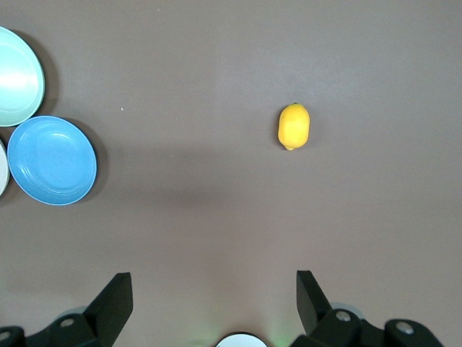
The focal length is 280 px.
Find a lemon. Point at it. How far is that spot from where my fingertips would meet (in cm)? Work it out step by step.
Where the fingertips would meet: at (214, 276), depth ~ 16.4 cm
Lemon: at (294, 126), depth ~ 53.0 cm
Forward = object depth - fingertip depth = 53.0 - 16.4 = 36.6 cm
Right of the fingertips ~ 12.8 cm
Down from the fingertips ~ -15.2 cm
Total distance = sqrt(forward**2 + right**2 + down**2) = sqrt(36.6**2 + 12.8**2 + (-15.2)**2) = 41.6 cm
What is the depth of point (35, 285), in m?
0.707
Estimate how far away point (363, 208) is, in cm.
61.6
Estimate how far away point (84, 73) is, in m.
0.582
